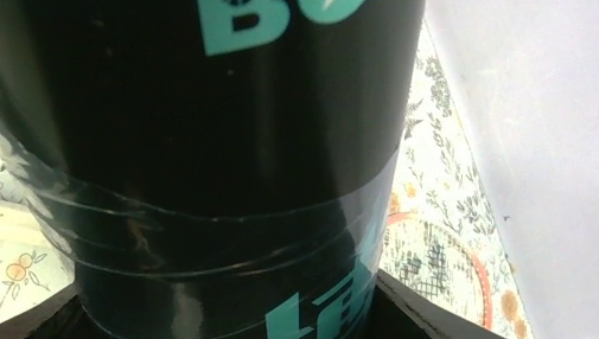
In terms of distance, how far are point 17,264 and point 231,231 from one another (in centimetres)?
32.6

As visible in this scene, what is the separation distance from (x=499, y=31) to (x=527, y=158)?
16.0cm

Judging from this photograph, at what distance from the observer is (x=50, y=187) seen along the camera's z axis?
5.9 centimetres

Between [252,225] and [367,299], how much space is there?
0.161 feet

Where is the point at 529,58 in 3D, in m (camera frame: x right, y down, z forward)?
(0.267, -0.128, 0.645)

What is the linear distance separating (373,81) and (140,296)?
4.4 cm

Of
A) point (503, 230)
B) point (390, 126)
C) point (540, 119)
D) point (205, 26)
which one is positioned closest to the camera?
point (205, 26)

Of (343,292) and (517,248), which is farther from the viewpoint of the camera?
(517,248)

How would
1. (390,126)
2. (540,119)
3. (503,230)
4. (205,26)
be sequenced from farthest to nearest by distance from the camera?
(503,230)
(540,119)
(390,126)
(205,26)

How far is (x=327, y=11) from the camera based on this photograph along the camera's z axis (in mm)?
51

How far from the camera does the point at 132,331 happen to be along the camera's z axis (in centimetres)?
8.1

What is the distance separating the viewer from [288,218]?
2.62 inches

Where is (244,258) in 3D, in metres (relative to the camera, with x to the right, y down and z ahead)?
(-0.007, 0.012, 0.068)

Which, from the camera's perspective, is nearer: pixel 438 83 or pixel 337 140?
pixel 337 140

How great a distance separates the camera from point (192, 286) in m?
0.07

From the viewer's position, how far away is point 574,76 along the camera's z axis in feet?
2.03

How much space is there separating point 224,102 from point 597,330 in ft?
2.55

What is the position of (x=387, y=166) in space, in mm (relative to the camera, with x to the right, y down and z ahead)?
(12, 0, 75)

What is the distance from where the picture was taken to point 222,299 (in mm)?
73

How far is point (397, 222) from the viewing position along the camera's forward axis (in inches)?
23.17

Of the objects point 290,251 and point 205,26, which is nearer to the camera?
point 205,26

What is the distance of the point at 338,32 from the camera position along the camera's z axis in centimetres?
5.3

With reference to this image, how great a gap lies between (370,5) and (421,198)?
0.59 metres
